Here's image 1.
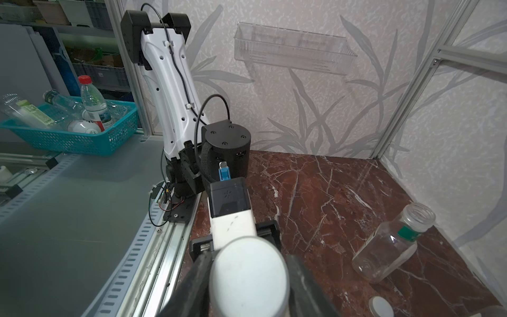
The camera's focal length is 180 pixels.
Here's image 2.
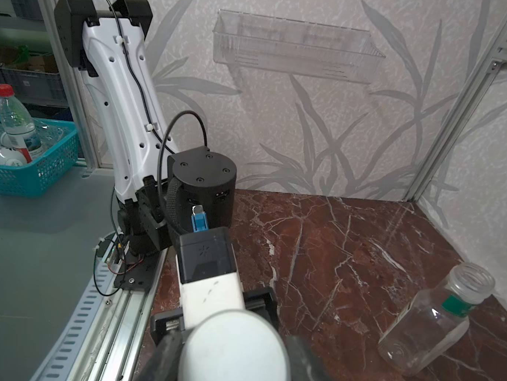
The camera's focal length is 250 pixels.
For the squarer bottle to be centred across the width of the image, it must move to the left.
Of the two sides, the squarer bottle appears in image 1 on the right.
